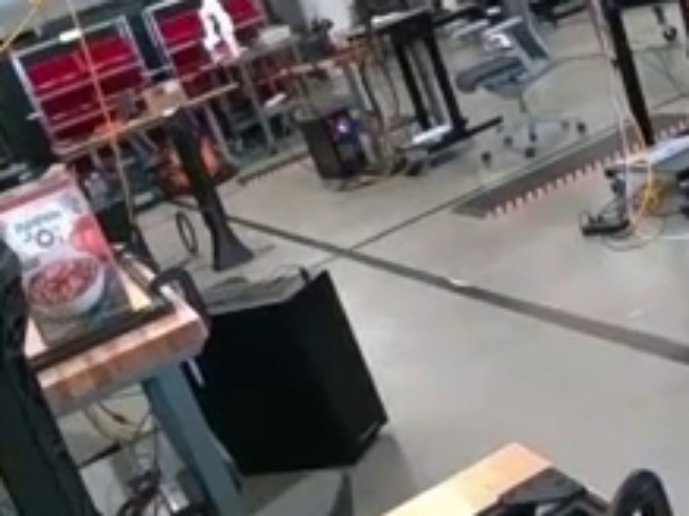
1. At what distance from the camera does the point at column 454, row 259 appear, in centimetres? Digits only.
455
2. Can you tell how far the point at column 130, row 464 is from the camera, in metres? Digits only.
2.97
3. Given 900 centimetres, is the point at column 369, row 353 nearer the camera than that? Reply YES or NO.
YES
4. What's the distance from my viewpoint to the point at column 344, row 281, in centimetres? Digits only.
482
